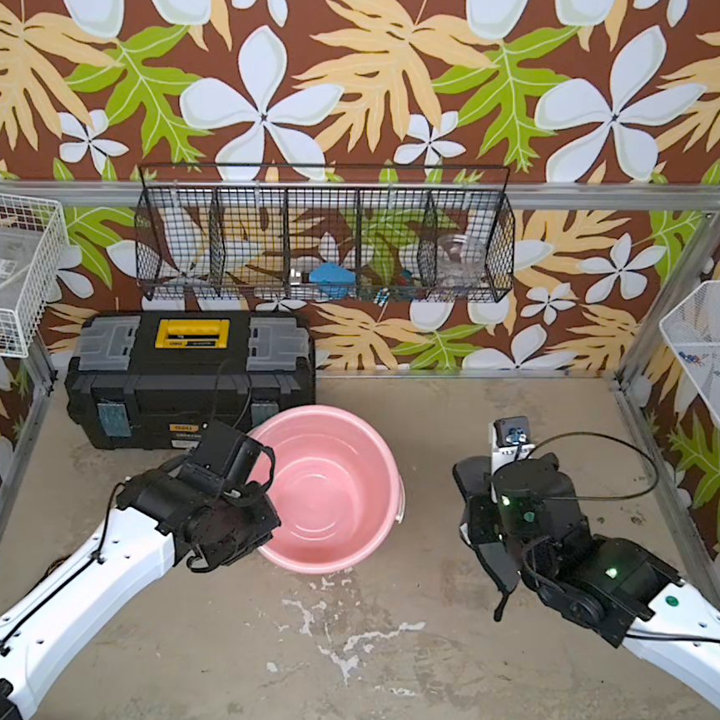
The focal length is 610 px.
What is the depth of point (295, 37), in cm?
79.5
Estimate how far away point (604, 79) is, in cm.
83.5
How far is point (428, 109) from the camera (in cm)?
86.5
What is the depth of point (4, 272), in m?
0.872
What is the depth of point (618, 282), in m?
1.105
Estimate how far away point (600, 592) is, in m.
0.516
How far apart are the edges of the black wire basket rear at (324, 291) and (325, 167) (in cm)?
19.2
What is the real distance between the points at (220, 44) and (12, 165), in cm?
37.5
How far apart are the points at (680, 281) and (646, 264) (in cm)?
6.5
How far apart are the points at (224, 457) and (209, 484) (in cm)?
3.2
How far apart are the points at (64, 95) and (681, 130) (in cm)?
88.8
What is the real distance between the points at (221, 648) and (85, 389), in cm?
45.8
